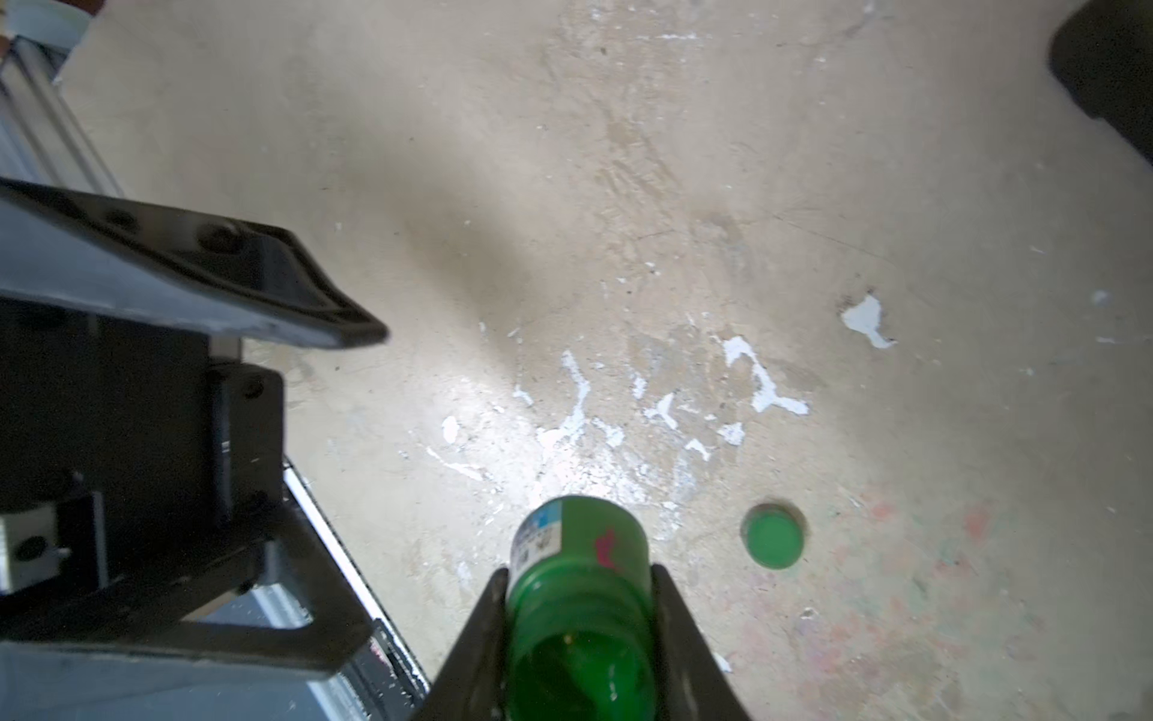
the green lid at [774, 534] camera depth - 242 millimeters
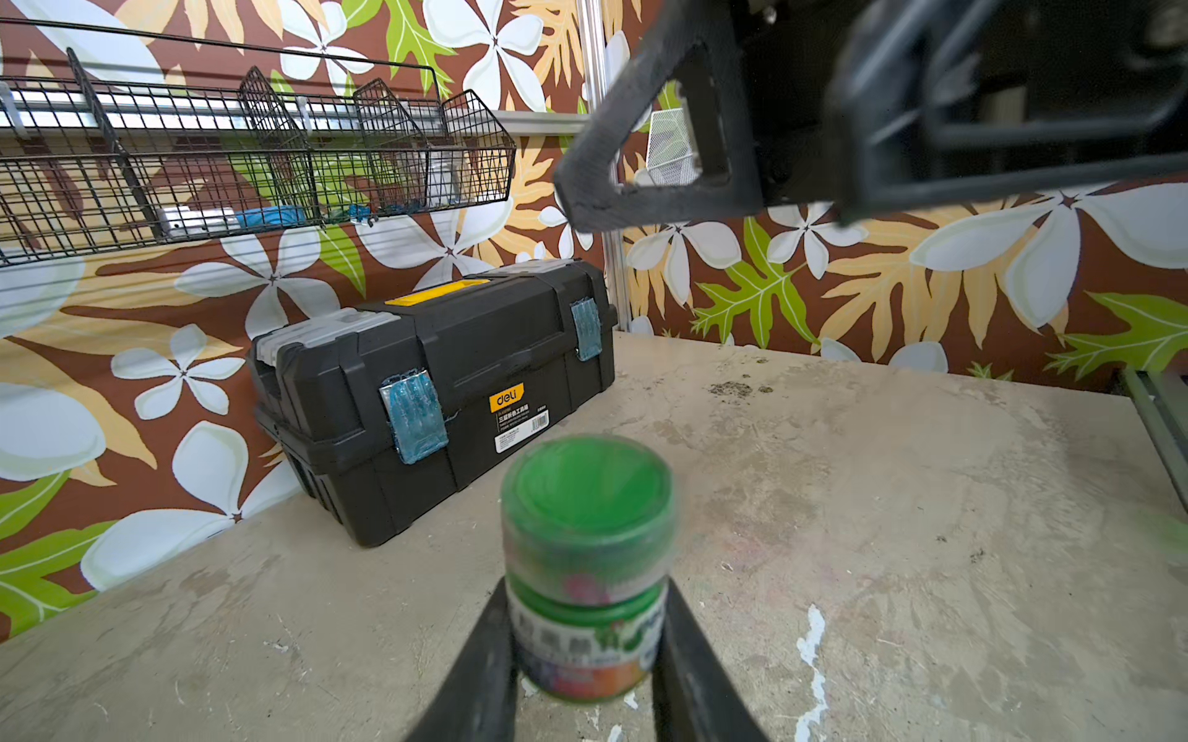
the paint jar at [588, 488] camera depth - 74 millimeters
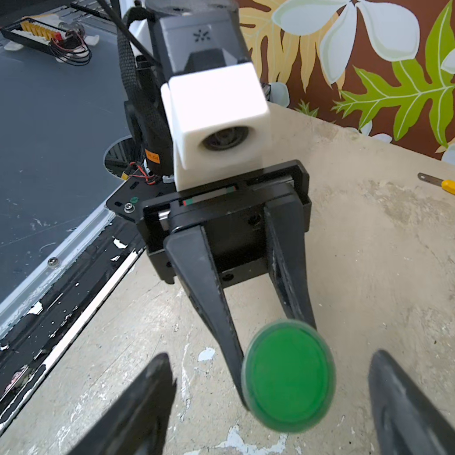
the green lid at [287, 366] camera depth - 104 millimeters
